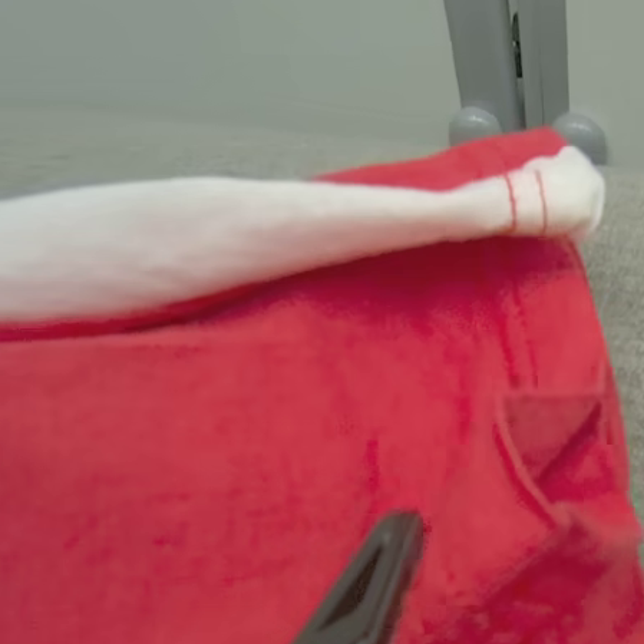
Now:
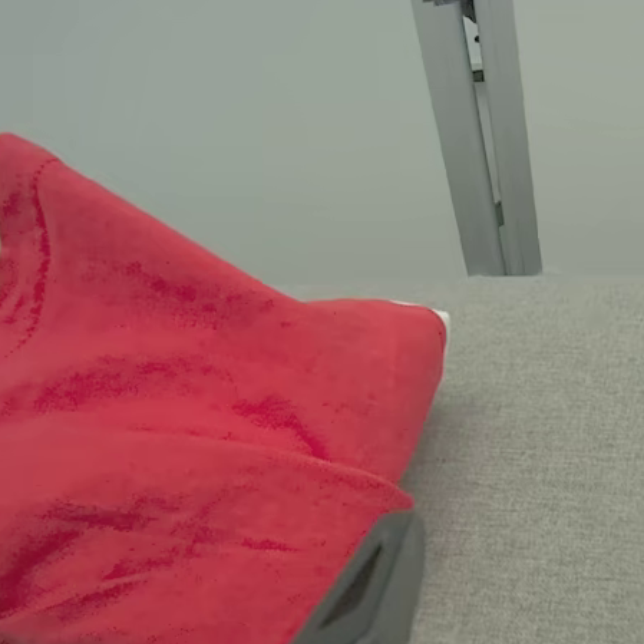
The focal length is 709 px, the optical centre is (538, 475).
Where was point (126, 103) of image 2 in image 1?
out of view
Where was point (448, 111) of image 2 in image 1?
out of view
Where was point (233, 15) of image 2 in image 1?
out of view
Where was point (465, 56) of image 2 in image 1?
out of view
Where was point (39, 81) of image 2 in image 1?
out of view
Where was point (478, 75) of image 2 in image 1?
out of view
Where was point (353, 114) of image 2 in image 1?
out of view
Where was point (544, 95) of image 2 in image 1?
out of view
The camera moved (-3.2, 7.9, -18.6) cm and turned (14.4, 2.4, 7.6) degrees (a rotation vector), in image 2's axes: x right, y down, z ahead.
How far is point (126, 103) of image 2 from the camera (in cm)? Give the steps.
In image 1: out of view, so can't triangulate
Depth by eye ≈ 63.9 cm
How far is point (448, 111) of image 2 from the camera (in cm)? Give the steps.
In image 1: out of view, so can't triangulate
Depth by eye ≈ 60.6 cm
